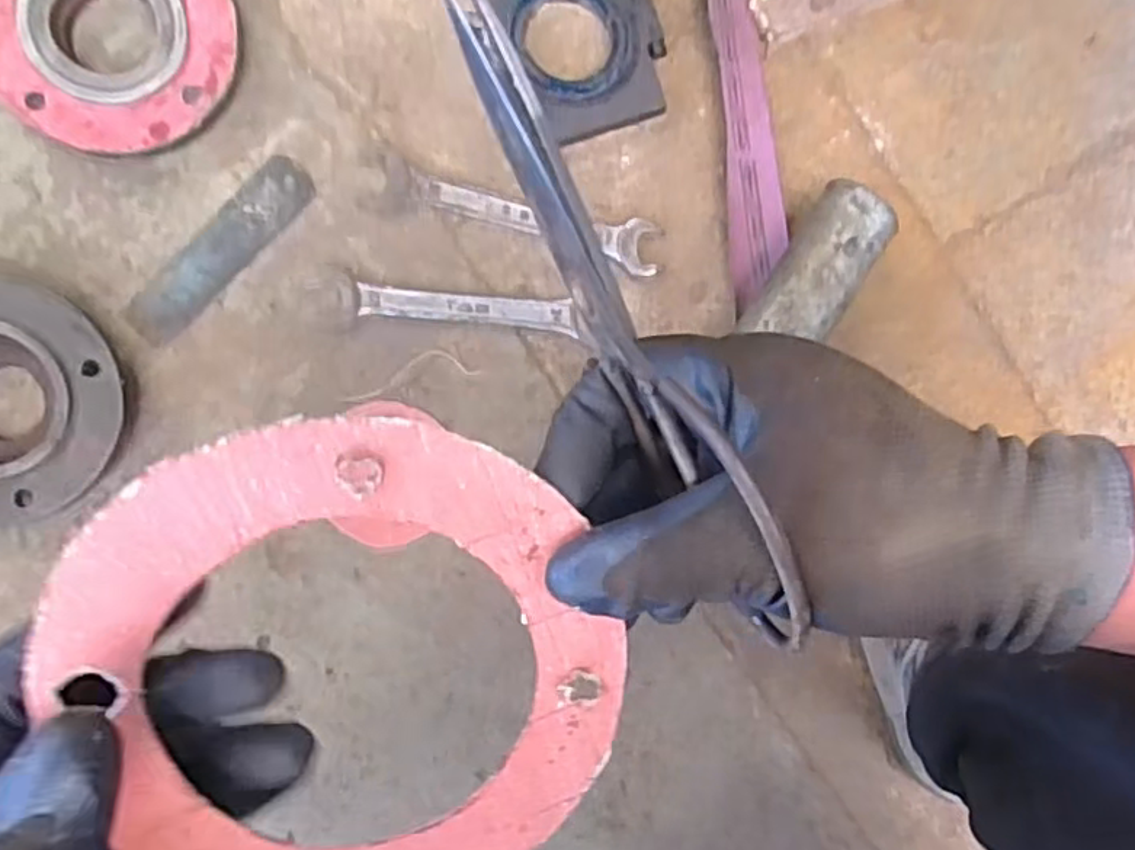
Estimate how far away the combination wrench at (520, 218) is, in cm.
59.4
